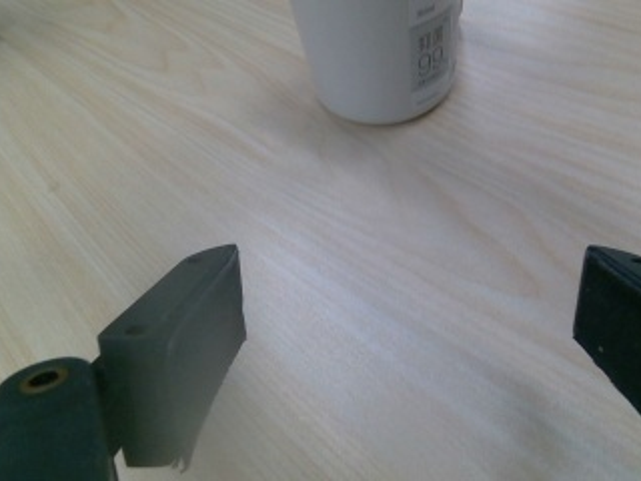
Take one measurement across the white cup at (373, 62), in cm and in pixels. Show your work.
True size ≈ 6.5 cm
Endpoints: (309, 62), (455, 62)
Size in pixels = 455 - 309 = 146 px
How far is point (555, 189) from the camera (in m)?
0.175
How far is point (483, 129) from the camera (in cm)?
19.9
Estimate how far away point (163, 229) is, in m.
0.186
